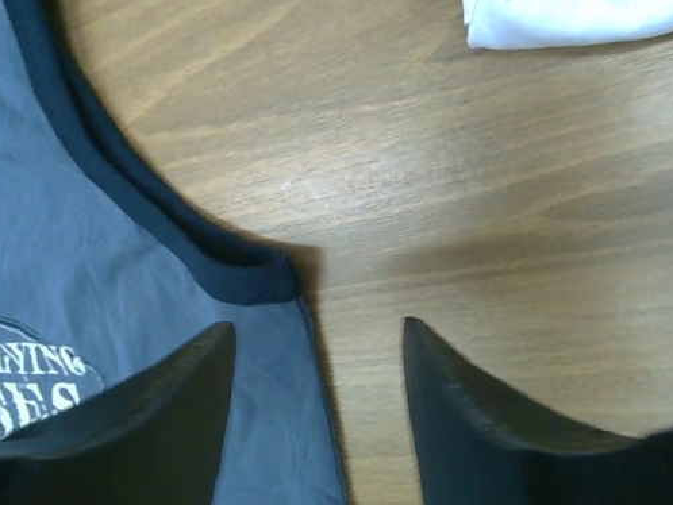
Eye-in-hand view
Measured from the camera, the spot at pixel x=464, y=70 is 17.4 cm away.
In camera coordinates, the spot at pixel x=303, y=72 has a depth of 19.6 cm.
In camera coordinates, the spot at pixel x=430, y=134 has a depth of 18.2 cm.
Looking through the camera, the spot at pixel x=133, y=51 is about 22.5 cm away.
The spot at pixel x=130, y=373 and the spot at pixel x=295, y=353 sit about 9.8 cm from each other.
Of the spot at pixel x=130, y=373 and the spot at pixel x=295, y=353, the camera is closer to the spot at pixel x=295, y=353.
